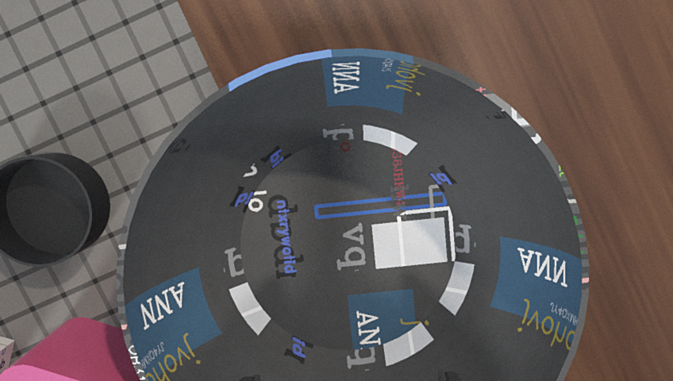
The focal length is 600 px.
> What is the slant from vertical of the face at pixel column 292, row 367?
36°
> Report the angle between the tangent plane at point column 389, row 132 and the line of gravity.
39°
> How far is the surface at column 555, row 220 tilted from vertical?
14°
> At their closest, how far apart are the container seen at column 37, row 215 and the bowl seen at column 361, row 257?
3.4 centimeters
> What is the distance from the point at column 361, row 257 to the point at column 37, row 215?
13.2 centimeters
